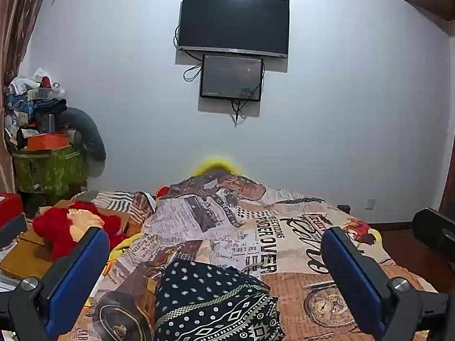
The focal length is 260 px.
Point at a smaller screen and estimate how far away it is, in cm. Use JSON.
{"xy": [231, 78], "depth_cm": 161.1}
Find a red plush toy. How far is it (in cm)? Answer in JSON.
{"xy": [72, 226], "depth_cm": 63.6}
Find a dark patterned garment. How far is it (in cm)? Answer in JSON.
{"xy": [214, 314], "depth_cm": 36.4}
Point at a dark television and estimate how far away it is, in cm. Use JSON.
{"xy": [233, 23], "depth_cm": 154.1}
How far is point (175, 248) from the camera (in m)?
0.67
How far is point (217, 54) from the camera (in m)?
1.59
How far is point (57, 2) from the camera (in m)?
1.59
